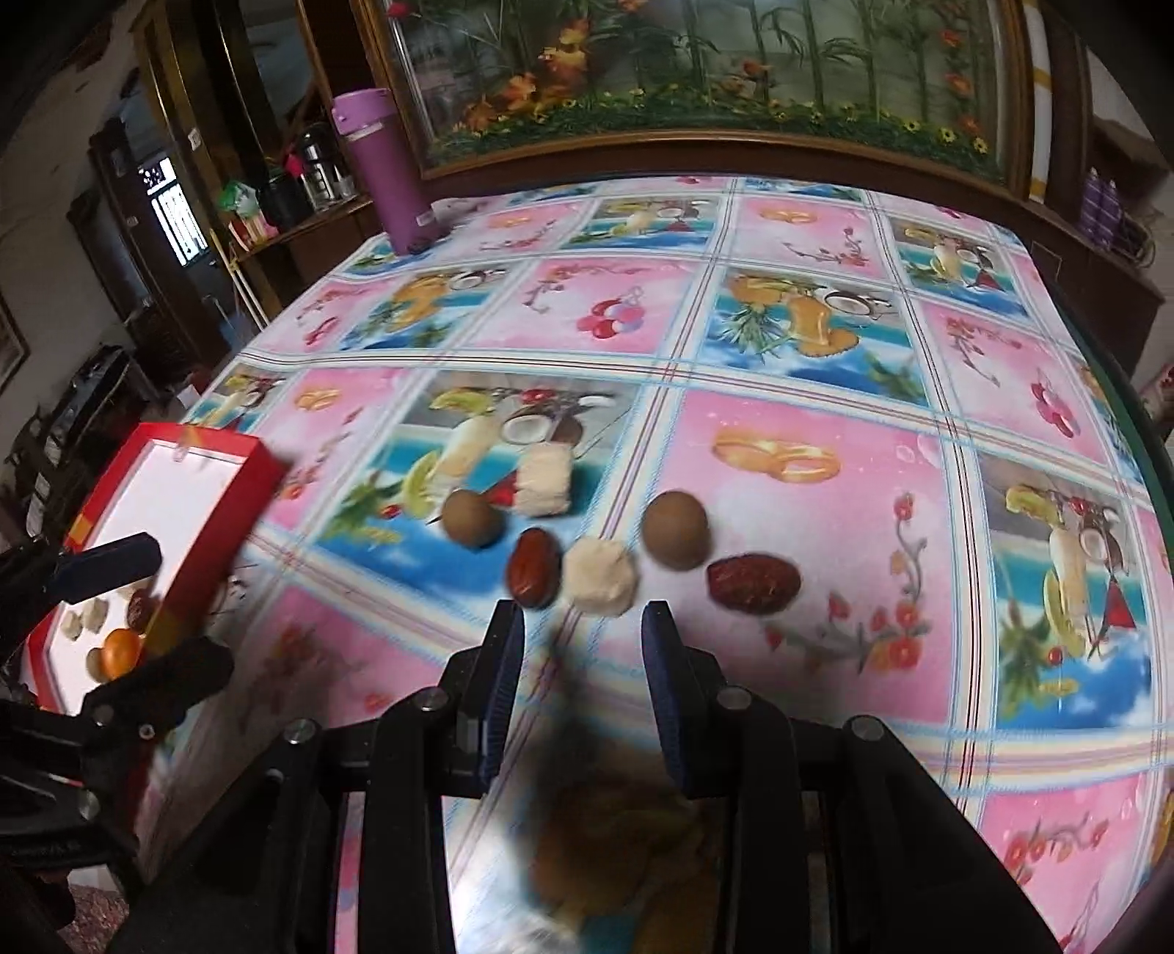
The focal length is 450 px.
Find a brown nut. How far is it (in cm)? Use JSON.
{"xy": [536, 561], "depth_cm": 14.7}
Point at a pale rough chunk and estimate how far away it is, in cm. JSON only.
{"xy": [596, 568], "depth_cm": 14.2}
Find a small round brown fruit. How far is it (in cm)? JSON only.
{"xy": [674, 528], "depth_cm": 13.6}
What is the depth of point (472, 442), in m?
0.209
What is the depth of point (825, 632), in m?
0.125
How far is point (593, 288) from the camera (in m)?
0.284
